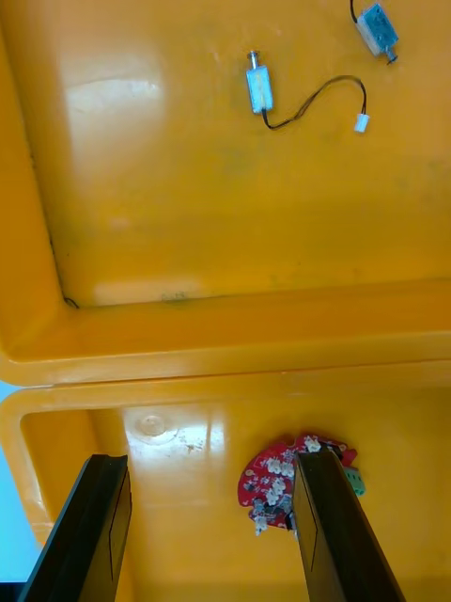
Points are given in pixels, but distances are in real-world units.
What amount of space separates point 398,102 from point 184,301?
16.9 centimetres

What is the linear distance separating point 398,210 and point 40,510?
0.925 ft

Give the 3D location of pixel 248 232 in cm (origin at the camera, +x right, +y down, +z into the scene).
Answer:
(2.0, -3.6, 22.7)

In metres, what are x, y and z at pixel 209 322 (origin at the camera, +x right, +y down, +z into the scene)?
(-0.004, 0.017, 0.210)

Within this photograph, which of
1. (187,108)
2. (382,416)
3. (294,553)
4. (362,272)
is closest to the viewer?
(187,108)

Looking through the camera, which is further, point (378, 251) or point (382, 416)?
point (382, 416)

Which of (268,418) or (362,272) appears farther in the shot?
(268,418)

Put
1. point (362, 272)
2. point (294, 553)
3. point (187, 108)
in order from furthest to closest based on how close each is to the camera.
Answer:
point (294, 553) > point (362, 272) > point (187, 108)

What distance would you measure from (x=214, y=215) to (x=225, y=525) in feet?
0.827

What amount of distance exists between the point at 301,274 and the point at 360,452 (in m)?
0.148

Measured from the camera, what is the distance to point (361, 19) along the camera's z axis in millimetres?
180

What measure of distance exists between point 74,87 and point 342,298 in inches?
7.76

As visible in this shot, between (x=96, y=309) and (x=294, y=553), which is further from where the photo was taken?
(x=294, y=553)

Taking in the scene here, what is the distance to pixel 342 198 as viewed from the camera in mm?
218

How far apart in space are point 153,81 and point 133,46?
0.020 metres

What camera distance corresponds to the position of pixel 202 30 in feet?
0.638

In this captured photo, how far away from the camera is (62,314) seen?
240 mm

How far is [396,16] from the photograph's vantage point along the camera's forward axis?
0.188 meters

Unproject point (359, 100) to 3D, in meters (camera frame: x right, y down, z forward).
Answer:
(0.079, -0.105, 0.201)

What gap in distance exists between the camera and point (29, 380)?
0.636ft

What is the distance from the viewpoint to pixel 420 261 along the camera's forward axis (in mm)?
227

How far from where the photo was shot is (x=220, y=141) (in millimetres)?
212

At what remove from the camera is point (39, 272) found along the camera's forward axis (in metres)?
0.225
